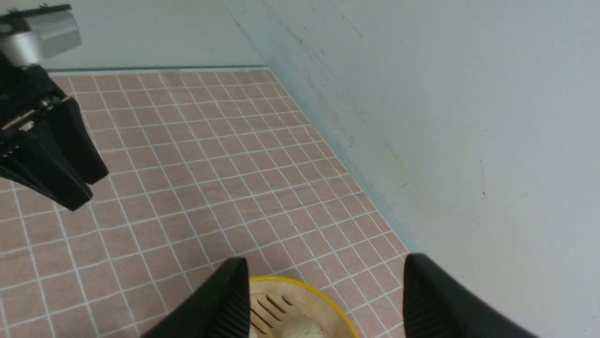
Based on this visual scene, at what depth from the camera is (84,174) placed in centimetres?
40.7

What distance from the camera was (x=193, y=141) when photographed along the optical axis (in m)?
0.77

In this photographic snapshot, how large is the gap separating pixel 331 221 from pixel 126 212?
0.33m

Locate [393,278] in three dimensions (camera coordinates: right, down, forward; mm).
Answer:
(139, 169, 708)

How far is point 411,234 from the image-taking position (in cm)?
76.0

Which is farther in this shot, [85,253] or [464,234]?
[464,234]

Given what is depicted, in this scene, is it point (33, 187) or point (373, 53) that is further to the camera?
point (373, 53)

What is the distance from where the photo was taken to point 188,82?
2.929 ft

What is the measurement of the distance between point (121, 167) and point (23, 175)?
347mm

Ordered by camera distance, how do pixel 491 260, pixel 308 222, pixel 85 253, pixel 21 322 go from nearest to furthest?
1. pixel 21 322
2. pixel 85 253
3. pixel 491 260
4. pixel 308 222

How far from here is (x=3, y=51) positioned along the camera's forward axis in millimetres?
318

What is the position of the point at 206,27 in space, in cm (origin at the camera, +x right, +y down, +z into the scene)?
(-26.1, -38.0, 108.7)

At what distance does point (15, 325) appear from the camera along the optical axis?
0.47 m

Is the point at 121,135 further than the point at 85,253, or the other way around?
the point at 121,135

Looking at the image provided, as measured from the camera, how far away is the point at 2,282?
49.7 centimetres

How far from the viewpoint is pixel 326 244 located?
711mm

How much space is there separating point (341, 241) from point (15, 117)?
0.51m

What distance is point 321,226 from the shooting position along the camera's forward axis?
0.73m

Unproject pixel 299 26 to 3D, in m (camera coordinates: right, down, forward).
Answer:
(-0.020, -0.327, 0.929)

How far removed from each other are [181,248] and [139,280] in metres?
0.07

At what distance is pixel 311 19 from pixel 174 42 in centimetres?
33.2

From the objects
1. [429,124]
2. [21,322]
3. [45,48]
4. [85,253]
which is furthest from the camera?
[429,124]

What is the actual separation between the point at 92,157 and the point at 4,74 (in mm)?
105
